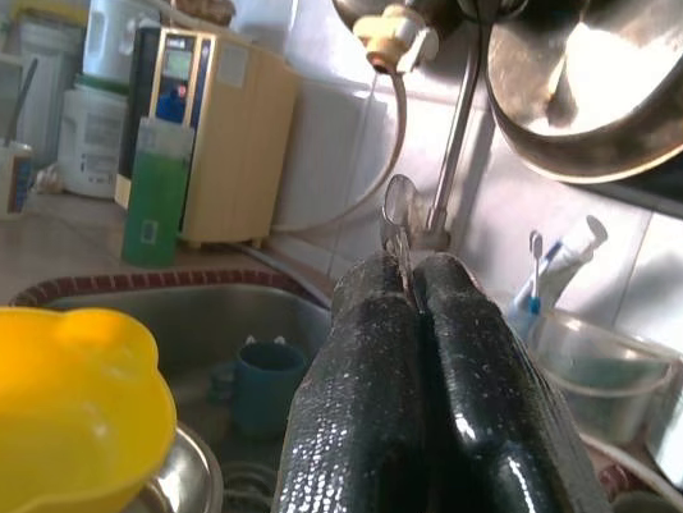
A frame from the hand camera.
Relative to the camera, the surface at (261, 251) sits at a depth of 0.81 m.
The distance separating the surface at (580, 200) and the surface at (9, 447) is roughly 0.53 m.
From the camera's viewpoint, the closer of the surface at (230, 69) and the surface at (580, 200) is the surface at (580, 200).
The surface at (577, 329) appears at a camera distance of 0.44 m.
For the surface at (516, 344) versus the surface at (9, 447), the deeper object is the surface at (9, 447).
From the viewpoint of this photo, the surface at (261, 308) is 0.70 m away.
The straight-line distance between the surface at (261, 251) and the surface at (577, 329) is 0.50 m.
